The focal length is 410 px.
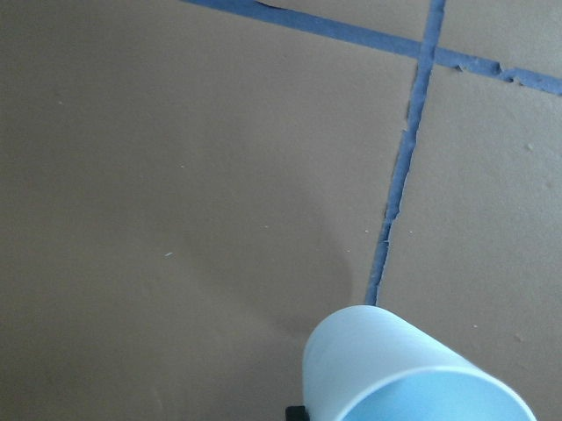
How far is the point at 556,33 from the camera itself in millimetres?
251

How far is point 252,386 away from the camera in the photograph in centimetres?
24.8

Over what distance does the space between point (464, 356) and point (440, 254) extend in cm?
7.0

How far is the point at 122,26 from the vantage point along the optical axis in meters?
0.218

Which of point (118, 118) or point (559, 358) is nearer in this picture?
point (118, 118)

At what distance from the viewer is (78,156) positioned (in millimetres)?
222

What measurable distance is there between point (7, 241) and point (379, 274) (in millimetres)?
213

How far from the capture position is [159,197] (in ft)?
0.753

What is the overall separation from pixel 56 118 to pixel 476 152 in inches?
9.57

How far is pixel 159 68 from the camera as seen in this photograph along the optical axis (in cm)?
22.3

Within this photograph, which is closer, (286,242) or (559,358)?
(286,242)

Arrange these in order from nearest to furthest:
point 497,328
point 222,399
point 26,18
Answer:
point 26,18 < point 222,399 < point 497,328

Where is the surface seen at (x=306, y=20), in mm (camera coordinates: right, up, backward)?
(14, 109, -230)

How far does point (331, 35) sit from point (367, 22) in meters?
0.023

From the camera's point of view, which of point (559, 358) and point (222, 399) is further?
point (559, 358)

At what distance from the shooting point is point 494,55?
24.7cm

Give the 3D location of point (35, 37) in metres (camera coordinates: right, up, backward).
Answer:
(-0.129, 0.092, -0.213)

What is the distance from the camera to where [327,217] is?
0.799ft

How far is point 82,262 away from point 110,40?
0.122 m

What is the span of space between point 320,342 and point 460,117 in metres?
0.159

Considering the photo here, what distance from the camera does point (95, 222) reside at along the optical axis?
22.6 cm

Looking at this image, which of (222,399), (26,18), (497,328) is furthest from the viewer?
(497,328)

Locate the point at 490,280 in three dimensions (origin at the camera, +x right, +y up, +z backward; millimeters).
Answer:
(134, -43, -262)
